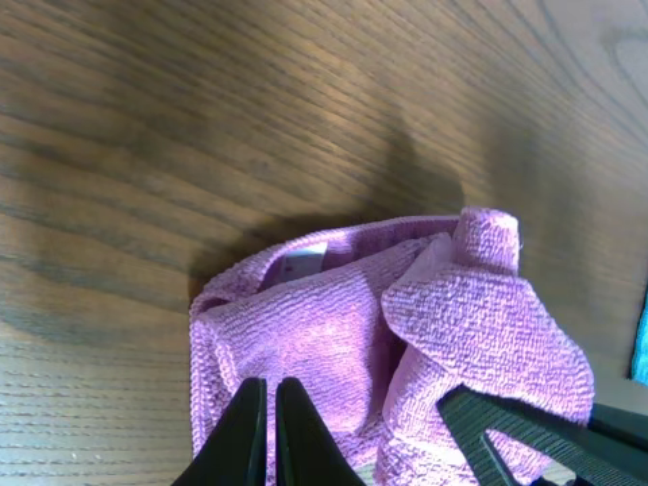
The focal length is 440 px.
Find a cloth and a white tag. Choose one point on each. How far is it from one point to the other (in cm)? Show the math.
Cloth: pixel (413, 319), depth ≈ 14.0 cm
White tag: pixel (301, 261), depth ≈ 18.4 cm
Gap in the image plane ≈ 3.6 cm
Depth gap = 18.4 − 14.0 = 4.4 cm
Total distance = √(gap in the image plane² + depth gap²) = √(3.6² + 4.4²) = 5.7 cm
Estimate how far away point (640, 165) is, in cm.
36.3
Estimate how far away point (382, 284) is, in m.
0.159
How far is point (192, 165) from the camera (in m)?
0.167
